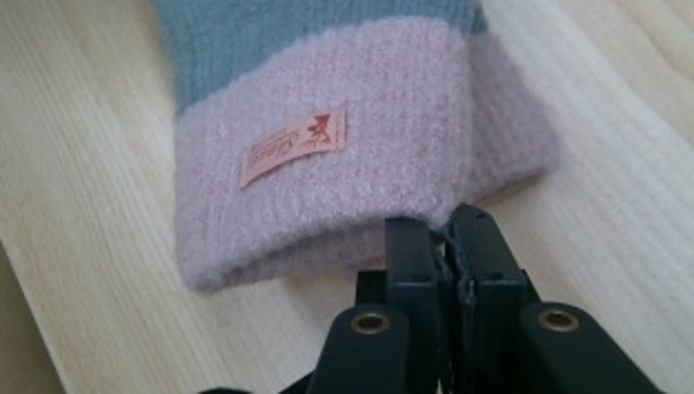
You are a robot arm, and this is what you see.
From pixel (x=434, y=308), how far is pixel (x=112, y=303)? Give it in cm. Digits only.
13.4
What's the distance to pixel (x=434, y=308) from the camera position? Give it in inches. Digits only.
2.9
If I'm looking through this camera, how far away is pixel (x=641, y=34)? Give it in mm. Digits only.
156
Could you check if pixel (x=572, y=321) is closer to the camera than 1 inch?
No
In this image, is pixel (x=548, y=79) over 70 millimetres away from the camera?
Yes
